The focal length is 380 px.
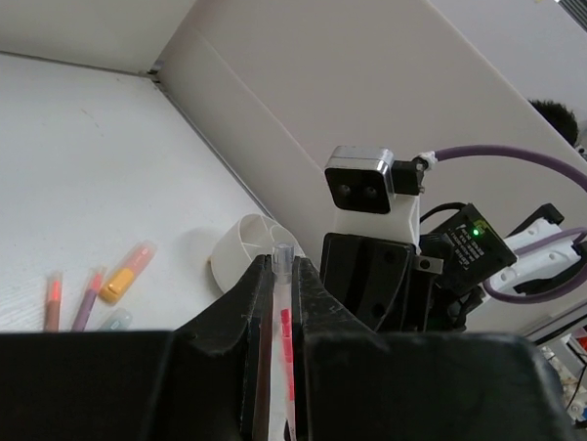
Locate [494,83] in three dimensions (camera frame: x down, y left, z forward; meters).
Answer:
(-0.257, -0.379, 0.706)

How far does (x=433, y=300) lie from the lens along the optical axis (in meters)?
0.34

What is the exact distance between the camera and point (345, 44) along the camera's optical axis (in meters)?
0.79

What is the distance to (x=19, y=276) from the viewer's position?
0.40m

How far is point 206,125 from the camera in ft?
3.10

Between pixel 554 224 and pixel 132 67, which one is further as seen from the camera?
pixel 132 67

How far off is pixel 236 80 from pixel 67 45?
340mm

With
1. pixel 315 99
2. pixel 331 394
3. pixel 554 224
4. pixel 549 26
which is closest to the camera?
pixel 331 394

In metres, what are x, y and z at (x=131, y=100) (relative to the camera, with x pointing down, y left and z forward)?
(-0.243, 0.328, 0.775)

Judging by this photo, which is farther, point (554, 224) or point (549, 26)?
point (549, 26)

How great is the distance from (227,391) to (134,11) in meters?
0.85

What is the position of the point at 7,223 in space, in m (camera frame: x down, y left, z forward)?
(0.003, 0.319, 0.427)

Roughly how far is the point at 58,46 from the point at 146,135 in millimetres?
208

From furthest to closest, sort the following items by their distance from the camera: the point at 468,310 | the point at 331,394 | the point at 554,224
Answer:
the point at 554,224
the point at 468,310
the point at 331,394

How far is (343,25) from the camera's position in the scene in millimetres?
779

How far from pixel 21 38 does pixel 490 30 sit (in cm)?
180.8

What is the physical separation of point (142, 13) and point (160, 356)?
0.87 metres

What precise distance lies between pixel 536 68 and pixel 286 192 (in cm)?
148.3

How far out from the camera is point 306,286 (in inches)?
4.25

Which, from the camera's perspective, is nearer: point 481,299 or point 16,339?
point 16,339

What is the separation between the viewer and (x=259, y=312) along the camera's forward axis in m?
0.09

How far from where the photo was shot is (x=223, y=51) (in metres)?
0.89

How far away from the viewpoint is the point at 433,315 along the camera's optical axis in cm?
34.3
